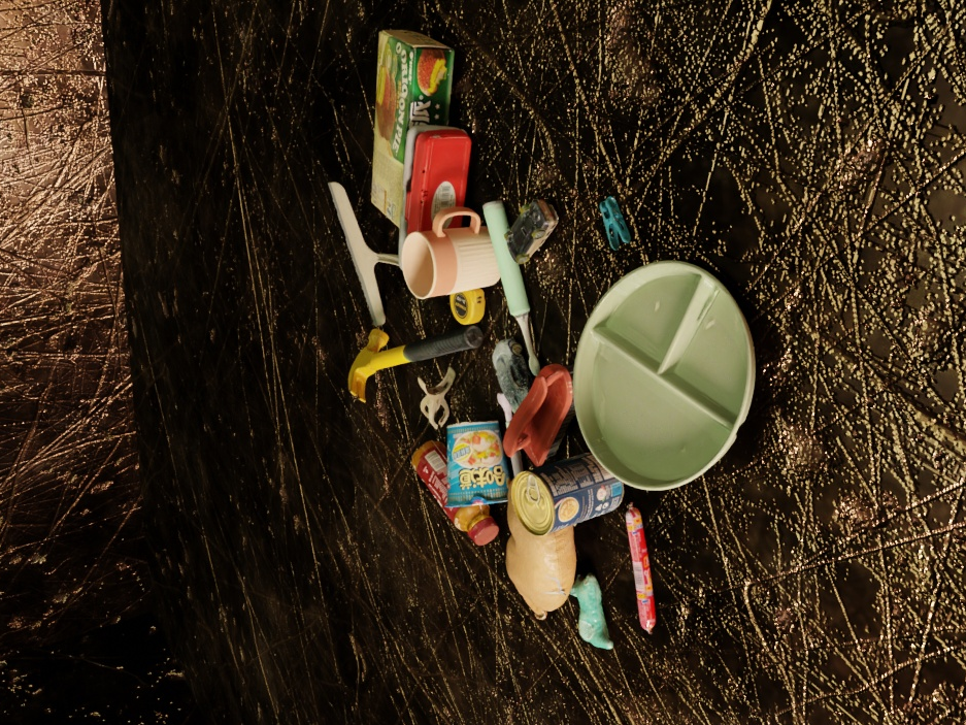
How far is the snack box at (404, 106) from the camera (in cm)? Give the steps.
Edges: (408, 31), (397, 226)
Physical size ≈ 26.1 cm
Size in pixels = sqrt((408 - 397)^2 + (226 - 31)^2) = 195 px
Focal length ≈ 950 px
Depth = focal length * physical size / size in pixels = 950 * 26.1 / 195 = 127.2 cm
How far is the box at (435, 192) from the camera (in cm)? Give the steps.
Edges: (410, 128), (402, 251)
Physical size ≈ 16.2 cm
Size in pixels = sqrt((410 - 402)^2 + (251 - 128)^2) = 123 px
Depth = focal length * physical size / size in pixels = 950 * 16.2 / 123 = 125.1 cm
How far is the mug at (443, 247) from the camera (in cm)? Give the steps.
Edges: (399, 265), (492, 245)
Physical size ≈ 12.0 cm
Size in pixels = sqrt((492 - 399)^2 + (265 - 245)^2) = 95 px
Depth = focal length * physical size / size in pixels = 950 * 12.0 / 95 = 120.0 cm
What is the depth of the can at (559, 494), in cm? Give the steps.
Edges: (509, 509), (615, 477)
Physical size ≈ 12.7 cm
Size in pixels = sqrt((615 - 509)^2 + (509 - 477)^2) = 111 px
Depth = focal length * physical size / size in pixels = 950 * 12.7 / 111 = 108.7 cm
